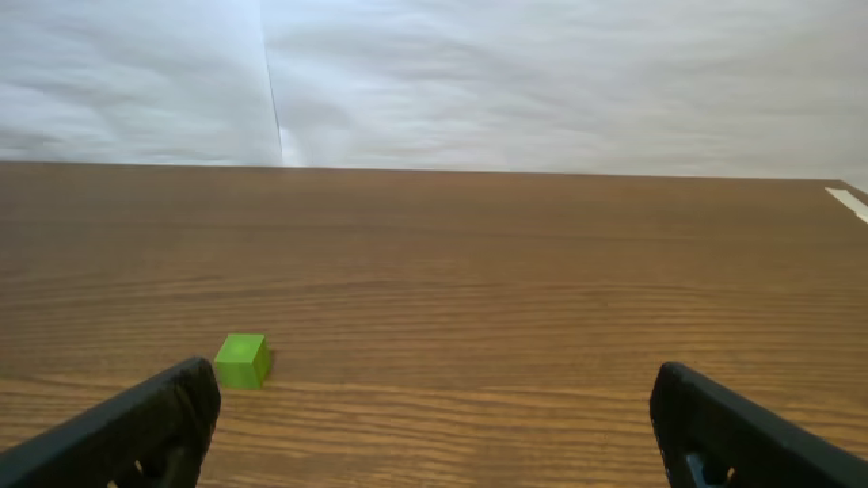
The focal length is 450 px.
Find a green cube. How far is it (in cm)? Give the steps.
Pixel: (242, 361)
Edges: (242, 334), (242, 388)
Size in the image = 388 - 334 = 54 px
Real size ≈ 3.8 cm
Distance = focal length · real size / size in the image = 450 · 3.8 / 54 = 31.7 cm
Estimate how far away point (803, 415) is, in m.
0.300
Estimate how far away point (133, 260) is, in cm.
44.3
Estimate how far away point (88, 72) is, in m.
0.583
